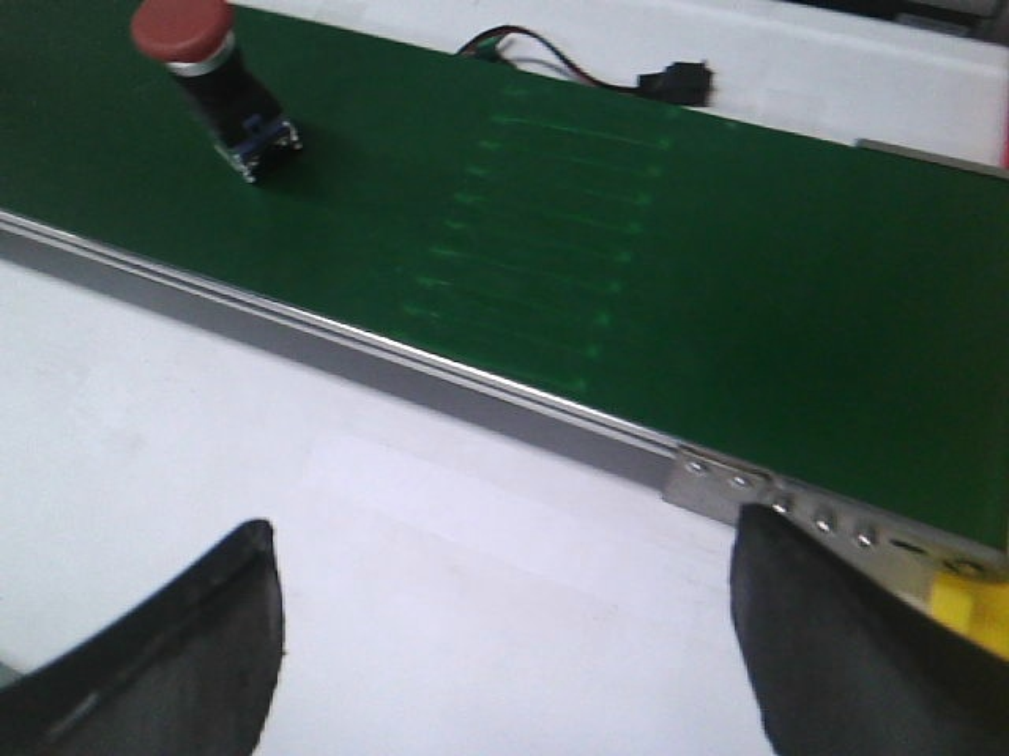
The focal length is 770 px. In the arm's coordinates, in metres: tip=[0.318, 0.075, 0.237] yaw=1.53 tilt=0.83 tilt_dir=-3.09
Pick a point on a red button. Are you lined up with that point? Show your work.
Red button: pixel (174, 30)
Going straight down, the gripper lands at: (575, 687)
Offset right in the image ≈ -0.120 m
Offset up in the image ≈ 0.198 m
Image right, in the arm's axes = (cos(yaw), sin(yaw)) = (cos(1.53), sin(1.53)) = (0.041, 0.999)
Image up, in the arm's axes = (-sin(yaw), cos(yaw)) = (-0.999, 0.041)
Move = offset right × image right + offset up × image up = -0.120 × (0.041, 0.999) + 0.198 × (-0.999, 0.041) = (-0.203, -0.112) m
New position = tip + move = (0.318, 0.075) + (-0.203, -0.112) = (0.115, -0.037) m
Distance to move = √((-0.203)² + (-0.112)²) = 0.232 m
Lined up (within 0.02 m)? 0.232 ≥ 0.02, so no
